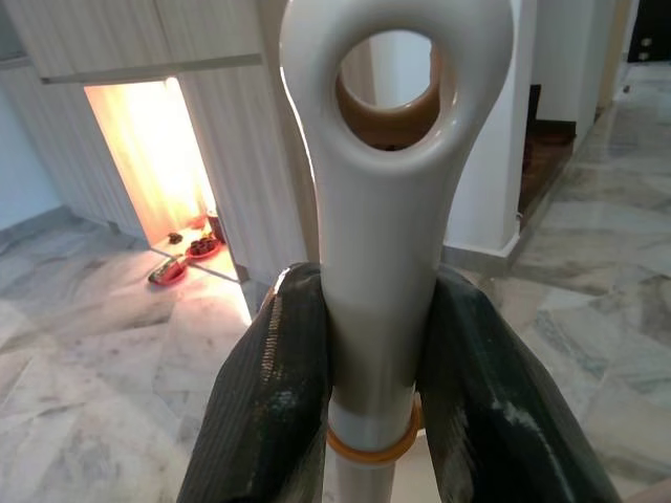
Is the spot at [86, 434] more distant from the camera than 60 cm? Answer yes or no.
=> Yes.
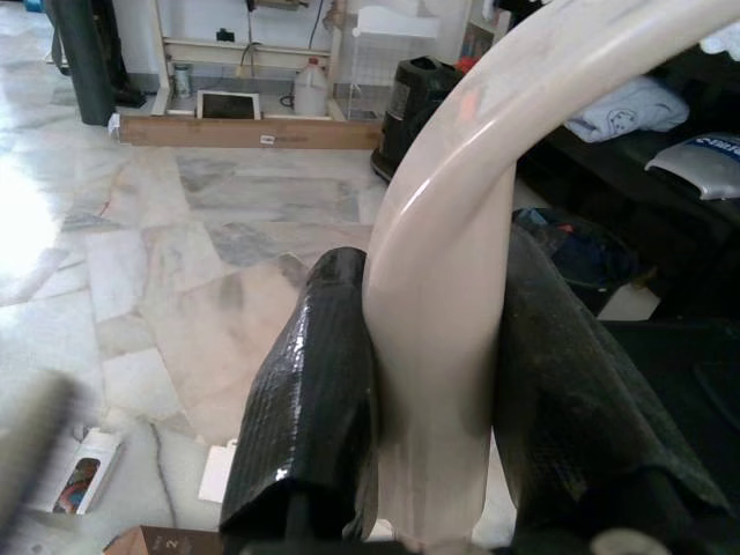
Is the spot at [658, 26] more distant from the camera than 14 cm? Answer yes or no.
=> No.
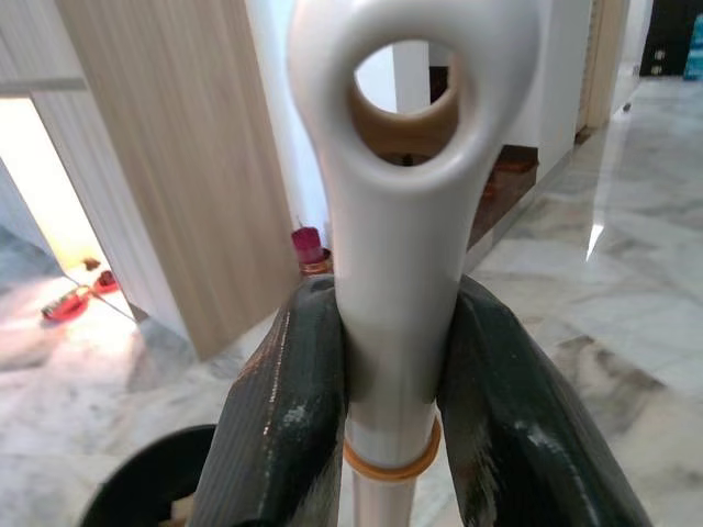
Is the spot at [157, 279] more distant from the camera than 60 cm? Answer yes or no.
=> Yes.
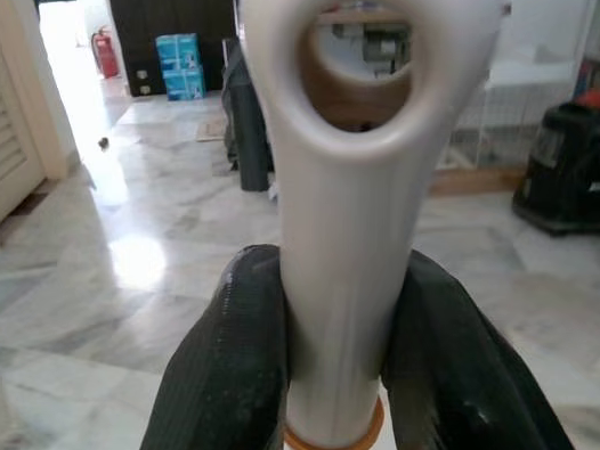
Is the spot at [403, 253] more distant from the camera than 3.1 cm? Answer yes or no.
=> Yes.
